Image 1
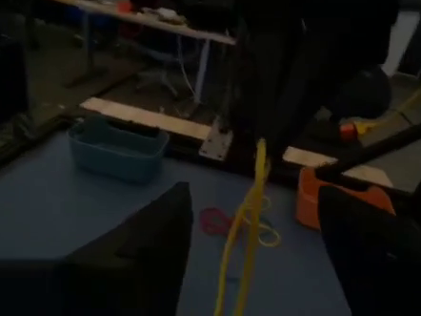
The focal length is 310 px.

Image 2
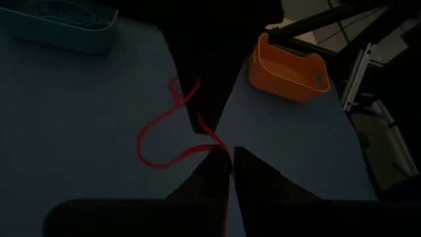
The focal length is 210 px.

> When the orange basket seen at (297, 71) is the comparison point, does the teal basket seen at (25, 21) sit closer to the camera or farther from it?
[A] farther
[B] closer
[B]
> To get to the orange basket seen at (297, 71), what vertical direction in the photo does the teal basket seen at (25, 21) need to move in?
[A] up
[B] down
[B]
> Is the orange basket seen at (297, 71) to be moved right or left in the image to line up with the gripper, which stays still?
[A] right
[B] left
[B]
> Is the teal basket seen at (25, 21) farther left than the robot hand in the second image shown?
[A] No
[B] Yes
[B]
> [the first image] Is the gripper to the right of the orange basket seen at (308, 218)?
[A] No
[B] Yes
[A]
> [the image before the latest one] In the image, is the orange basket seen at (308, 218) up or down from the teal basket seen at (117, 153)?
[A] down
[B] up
[A]
